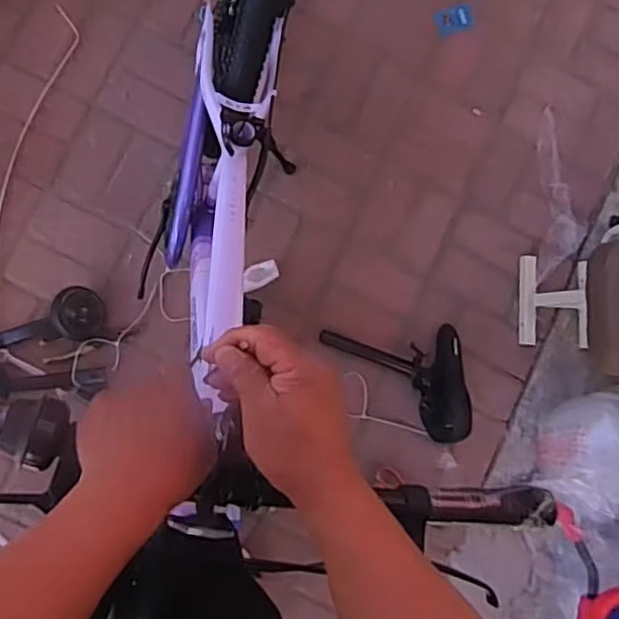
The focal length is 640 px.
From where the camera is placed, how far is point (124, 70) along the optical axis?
1.270m

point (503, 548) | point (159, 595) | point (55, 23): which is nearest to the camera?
point (159, 595)

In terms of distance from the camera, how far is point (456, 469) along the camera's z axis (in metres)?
1.420

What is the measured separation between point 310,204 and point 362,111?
23.5 centimetres

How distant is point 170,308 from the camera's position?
129.2 centimetres

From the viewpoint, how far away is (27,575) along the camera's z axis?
0.350m

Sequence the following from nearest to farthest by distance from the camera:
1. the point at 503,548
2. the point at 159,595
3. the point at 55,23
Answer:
the point at 159,595
the point at 55,23
the point at 503,548

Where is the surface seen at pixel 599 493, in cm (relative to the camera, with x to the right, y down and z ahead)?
(54.5, 34.5, 130.0)

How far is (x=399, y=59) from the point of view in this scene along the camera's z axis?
4.589 ft

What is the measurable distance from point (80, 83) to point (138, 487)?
3.502 feet

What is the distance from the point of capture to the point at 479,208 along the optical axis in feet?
4.775

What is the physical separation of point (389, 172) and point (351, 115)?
14.7 cm

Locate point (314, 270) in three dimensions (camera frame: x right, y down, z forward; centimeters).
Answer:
(0.8, -8.6, 136.7)

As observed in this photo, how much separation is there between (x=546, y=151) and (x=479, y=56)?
26.6cm

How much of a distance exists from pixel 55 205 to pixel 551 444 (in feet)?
3.709

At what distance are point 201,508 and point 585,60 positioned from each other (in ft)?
4.732

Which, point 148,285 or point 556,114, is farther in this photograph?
point 556,114

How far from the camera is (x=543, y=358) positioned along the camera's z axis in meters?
1.458

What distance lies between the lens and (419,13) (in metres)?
1.419

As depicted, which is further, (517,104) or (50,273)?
(517,104)

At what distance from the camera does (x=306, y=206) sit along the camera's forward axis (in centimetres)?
135.0

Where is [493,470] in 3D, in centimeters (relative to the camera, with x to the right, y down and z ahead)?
(38.9, 34.1, 144.3)

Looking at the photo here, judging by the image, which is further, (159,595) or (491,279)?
(491,279)
